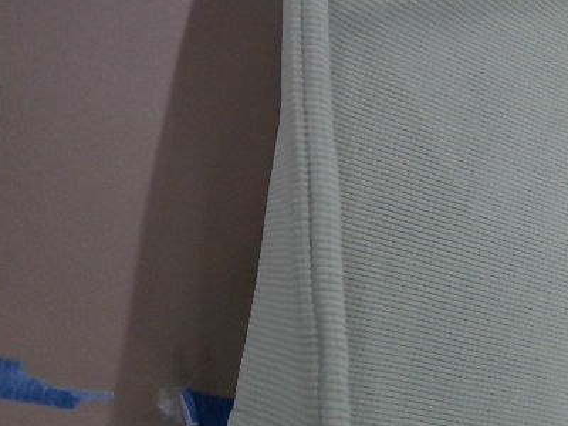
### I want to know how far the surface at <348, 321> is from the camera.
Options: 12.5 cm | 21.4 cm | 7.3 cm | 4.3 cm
21.4 cm

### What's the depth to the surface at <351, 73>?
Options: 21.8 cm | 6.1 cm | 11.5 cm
21.8 cm

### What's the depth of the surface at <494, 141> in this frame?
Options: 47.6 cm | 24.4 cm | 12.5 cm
24.4 cm

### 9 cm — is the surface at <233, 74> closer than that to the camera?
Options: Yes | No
No

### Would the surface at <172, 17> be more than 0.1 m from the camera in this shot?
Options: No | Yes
Yes

